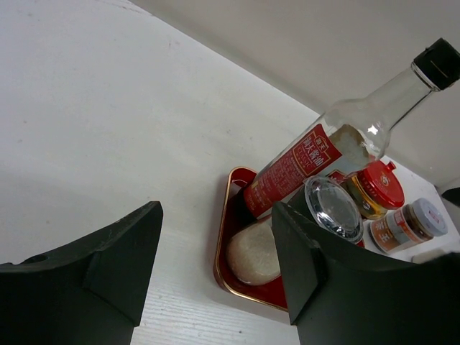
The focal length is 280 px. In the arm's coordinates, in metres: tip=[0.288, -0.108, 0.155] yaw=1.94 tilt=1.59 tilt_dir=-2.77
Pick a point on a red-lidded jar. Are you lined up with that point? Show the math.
Red-lidded jar: at (376, 190)
Spot straight below the gripper: (133, 287)
Gap right in the image ~ 0.182 m
Gap up in the image ~ 0.084 m
Image right, in the arm's axes = (cos(yaw), sin(yaw)) = (cos(1.94), sin(1.94)) = (-0.361, 0.933)
Image up, in the arm's axes = (-sin(yaw), cos(yaw)) = (-0.933, -0.361)
Move = gap right * image right + gap up * image up = 0.182 * (-0.361, 0.933) + 0.084 * (-0.933, -0.361) = (-0.144, 0.139) m
Goal = tip + move = (0.288, -0.108) + (-0.144, 0.139) = (0.144, 0.031) m
Distance to move = sqrt((-0.144)**2 + 0.139**2) = 0.200 m
Lined up (within 0.02 m)? 0.200 >= 0.02, so no
